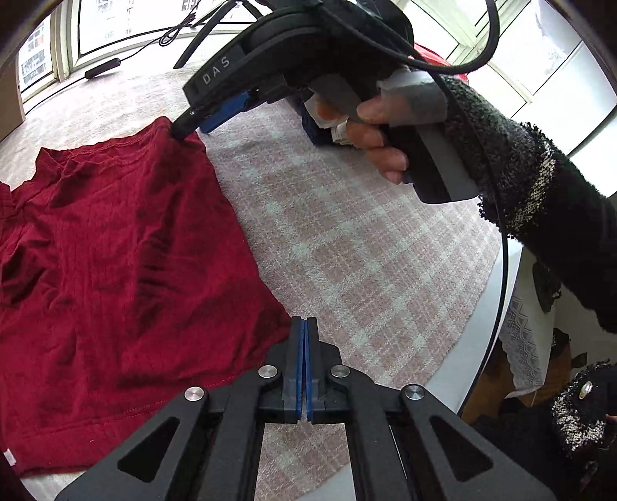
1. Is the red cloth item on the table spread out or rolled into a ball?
It is spread out on the table.
2. Please identify which of the spot at (147, 308) and the spot at (457, 407) is nearest the camera.
the spot at (147, 308)
3. The spot at (361, 298): less than 8.7 centimetres from camera? Write 1 for yes and 0 for no.
0
4. The spot at (361, 298) and the red shirt near (115, 250): distance? I need it in cm. No need to be exact.
18 centimetres
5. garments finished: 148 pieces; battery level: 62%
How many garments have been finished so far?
So far, 148 garments have been finished.
6. How far away from the viewer does the red shirt near (115, 250) sit? I need it in cm. No need to be exact.
12 centimetres
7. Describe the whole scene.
A dark red garment lies on a table with a pale checked covering, near some bright windows. A person in a dark knitted sleeve holds a black gripper over it, and a second black gripper reaches in from the bottom of the view.
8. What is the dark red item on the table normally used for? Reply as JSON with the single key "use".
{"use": "being worn as clothing"}
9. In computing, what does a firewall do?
A firewall monitors network traffic and blocks or allows it according to set rules.
